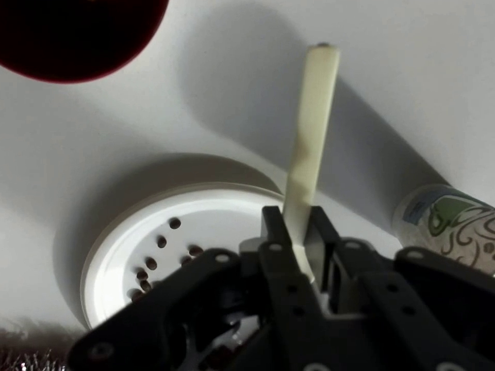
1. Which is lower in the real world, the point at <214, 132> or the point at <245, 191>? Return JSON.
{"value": "point at <214, 132>"}
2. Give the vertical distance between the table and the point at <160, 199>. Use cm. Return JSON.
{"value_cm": 2.2}
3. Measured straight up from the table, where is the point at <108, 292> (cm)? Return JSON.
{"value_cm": 1.9}
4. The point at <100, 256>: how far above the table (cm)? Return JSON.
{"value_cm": 2.3}
